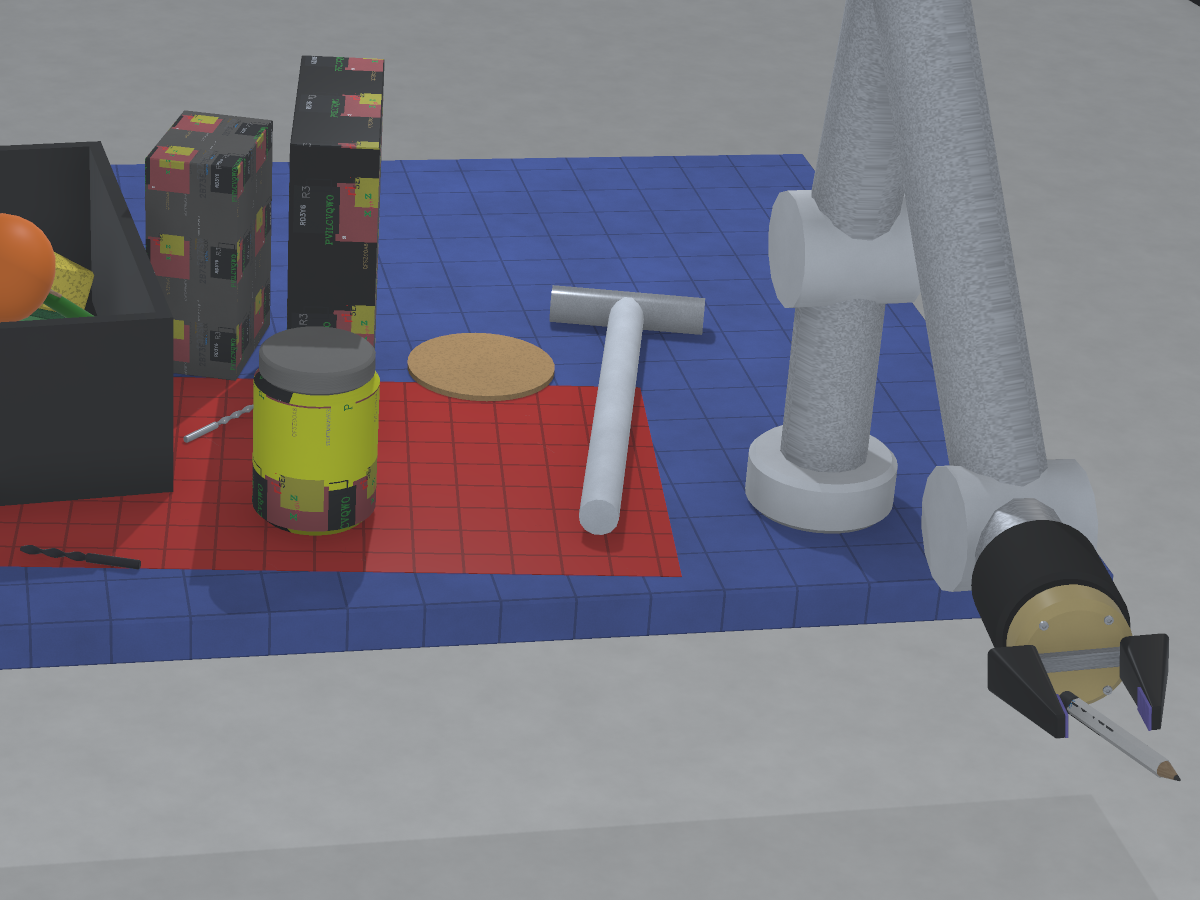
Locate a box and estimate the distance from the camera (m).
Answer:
(212,237), 1.888 m

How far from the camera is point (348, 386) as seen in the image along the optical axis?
1.707 m

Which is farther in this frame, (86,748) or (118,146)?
(118,146)

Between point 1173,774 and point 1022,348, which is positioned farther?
point 1022,348

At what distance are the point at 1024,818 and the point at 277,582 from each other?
1.490 meters

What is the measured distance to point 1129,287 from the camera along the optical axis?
14.133 ft

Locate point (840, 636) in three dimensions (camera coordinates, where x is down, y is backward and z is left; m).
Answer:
(0.217, -3.319, -0.280)

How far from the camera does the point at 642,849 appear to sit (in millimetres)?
2909

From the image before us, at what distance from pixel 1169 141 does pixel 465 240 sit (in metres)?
2.945

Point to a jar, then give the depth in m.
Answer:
(315, 430), 1.710 m

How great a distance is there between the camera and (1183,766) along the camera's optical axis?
311.7 cm

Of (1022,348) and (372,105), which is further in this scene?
(372,105)

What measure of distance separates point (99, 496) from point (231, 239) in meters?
0.214

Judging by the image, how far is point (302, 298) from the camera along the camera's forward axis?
1.809m

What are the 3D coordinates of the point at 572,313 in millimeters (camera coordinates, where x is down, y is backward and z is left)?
(-98, -2039, 20)

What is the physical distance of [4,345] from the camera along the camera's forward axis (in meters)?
1.709

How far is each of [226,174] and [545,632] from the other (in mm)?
393

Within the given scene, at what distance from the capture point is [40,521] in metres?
1.742

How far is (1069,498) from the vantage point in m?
1.607
